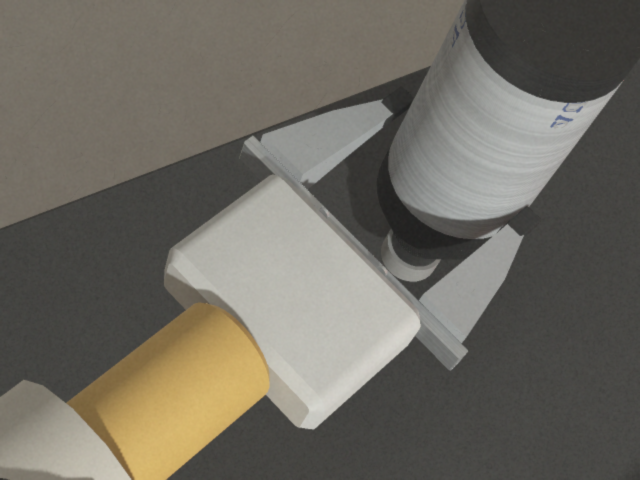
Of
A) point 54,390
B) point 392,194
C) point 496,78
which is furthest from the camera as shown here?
point 54,390

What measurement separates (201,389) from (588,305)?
0.916 feet

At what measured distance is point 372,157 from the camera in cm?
68.9

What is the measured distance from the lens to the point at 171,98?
1.521 metres

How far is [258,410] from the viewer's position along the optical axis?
654 millimetres

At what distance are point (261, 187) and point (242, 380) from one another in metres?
0.086

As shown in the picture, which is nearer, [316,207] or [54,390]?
[316,207]

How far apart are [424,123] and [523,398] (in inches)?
7.62

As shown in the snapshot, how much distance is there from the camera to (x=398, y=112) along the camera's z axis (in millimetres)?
554

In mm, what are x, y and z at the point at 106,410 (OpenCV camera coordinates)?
(-75, 60, 439)

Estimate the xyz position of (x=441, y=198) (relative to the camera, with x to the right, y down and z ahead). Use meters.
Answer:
(0.052, -0.018, 0.537)

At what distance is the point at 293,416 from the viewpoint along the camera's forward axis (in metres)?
0.484

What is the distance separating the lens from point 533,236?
672mm

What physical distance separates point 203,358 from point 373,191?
0.249m

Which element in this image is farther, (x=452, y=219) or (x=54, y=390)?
(x=54, y=390)

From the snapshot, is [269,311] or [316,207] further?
[316,207]

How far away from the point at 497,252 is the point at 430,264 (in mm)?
105

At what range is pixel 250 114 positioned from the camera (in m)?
1.510

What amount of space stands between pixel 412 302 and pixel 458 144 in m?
0.067

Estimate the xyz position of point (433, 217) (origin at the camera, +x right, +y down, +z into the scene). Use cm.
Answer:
(5.0, -1.0, 55.0)

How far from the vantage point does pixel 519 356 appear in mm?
654

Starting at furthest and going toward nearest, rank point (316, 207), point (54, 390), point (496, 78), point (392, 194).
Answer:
point (54, 390) > point (392, 194) > point (316, 207) > point (496, 78)

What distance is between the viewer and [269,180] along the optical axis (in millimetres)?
509
